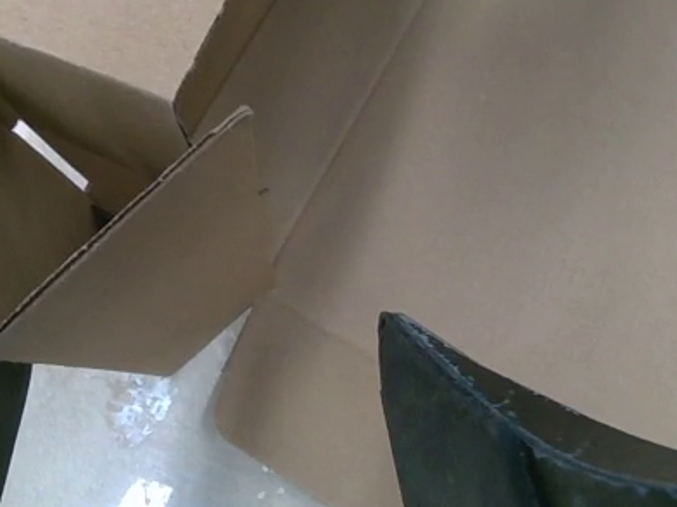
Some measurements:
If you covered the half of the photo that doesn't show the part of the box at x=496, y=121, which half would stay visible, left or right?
right
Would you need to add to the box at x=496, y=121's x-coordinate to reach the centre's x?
no
